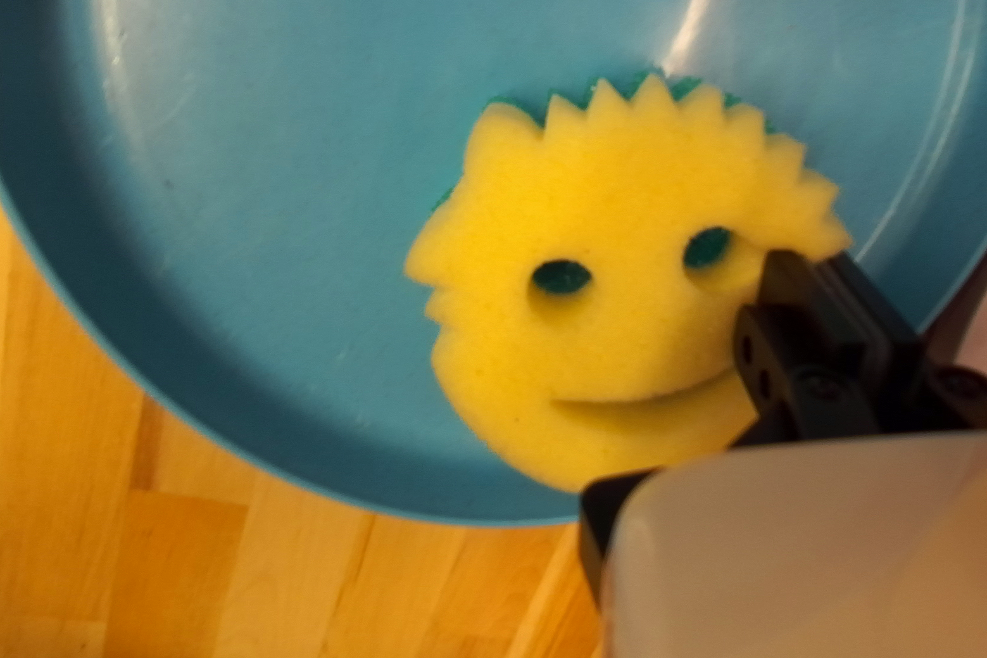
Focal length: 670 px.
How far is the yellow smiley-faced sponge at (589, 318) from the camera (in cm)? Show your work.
Real size ≈ 9.8 cm
Edges: (512, 465), (713, 87)
Size in pixels = sqrt((713 - 512)^2 + (465 - 87)^2) = 428 px
Depth = focal length * real size / size in pixels = 670 * 9.8 / 428 = 15.3 cm
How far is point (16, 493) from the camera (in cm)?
19.8
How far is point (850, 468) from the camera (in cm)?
7.5
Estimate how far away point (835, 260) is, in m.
0.143
